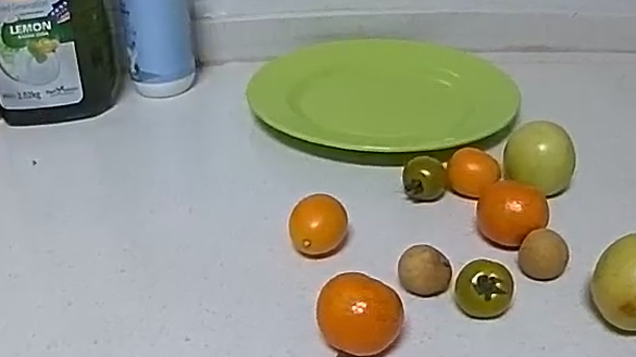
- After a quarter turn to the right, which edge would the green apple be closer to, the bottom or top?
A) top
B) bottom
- B
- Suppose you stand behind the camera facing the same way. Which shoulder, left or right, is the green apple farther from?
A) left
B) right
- A
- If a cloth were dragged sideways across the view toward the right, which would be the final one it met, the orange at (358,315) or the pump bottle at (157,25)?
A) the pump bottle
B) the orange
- B
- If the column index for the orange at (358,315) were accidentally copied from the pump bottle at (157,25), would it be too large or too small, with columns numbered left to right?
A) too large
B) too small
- B
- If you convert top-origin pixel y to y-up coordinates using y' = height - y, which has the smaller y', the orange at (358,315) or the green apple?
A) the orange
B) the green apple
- A
